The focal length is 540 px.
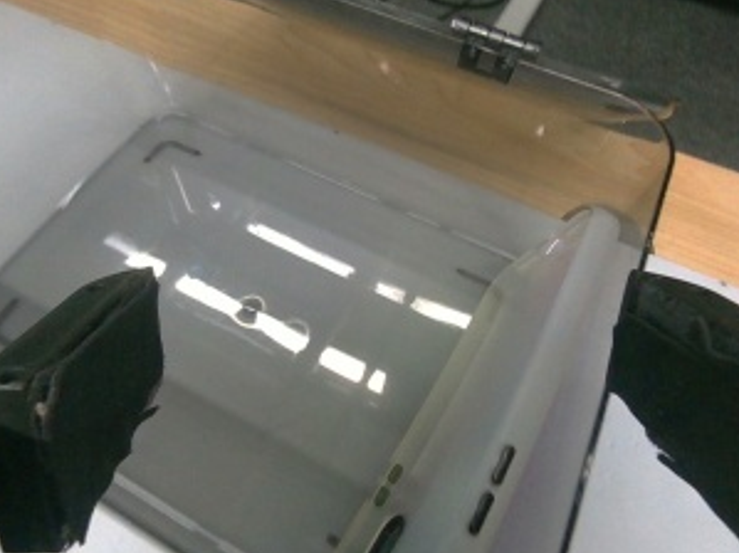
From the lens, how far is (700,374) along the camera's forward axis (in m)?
0.08

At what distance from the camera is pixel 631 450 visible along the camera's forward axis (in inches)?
8.61

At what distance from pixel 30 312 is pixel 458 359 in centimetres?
18.5

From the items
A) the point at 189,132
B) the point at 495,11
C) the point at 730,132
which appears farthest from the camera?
the point at 495,11

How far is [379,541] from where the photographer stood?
191 millimetres

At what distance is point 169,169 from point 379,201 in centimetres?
10.8

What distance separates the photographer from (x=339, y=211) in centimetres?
26.3

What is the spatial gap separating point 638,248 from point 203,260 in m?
0.18

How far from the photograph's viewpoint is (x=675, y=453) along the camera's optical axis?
8.1cm

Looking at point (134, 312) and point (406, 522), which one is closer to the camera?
point (134, 312)

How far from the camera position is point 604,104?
0.18 meters

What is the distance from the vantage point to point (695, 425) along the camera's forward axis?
77 millimetres

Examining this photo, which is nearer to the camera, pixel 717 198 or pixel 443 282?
pixel 443 282

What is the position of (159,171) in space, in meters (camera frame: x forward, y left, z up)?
(0.266, 0.107, 0.054)

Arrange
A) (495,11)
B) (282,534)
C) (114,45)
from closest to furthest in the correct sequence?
1. (282,534)
2. (114,45)
3. (495,11)

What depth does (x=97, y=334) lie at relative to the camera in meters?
0.07

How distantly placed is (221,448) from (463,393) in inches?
3.88

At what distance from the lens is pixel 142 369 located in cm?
8.0

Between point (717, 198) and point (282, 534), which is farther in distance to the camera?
point (717, 198)

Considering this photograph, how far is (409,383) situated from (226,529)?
8.8cm

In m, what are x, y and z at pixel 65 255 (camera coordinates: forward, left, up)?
(0.238, 0.141, 0.010)

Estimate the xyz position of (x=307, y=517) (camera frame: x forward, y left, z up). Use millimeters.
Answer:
(195, 23, -87)

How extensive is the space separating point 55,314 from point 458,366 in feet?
0.59
